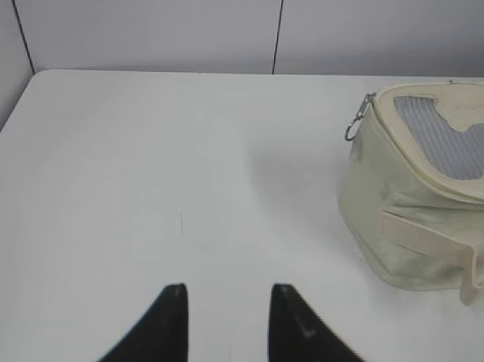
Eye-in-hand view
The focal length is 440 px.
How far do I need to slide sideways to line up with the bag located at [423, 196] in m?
right 0.130 metres
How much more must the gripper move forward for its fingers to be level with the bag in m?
0.175 metres
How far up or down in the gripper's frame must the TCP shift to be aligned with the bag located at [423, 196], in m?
down 0.031 metres
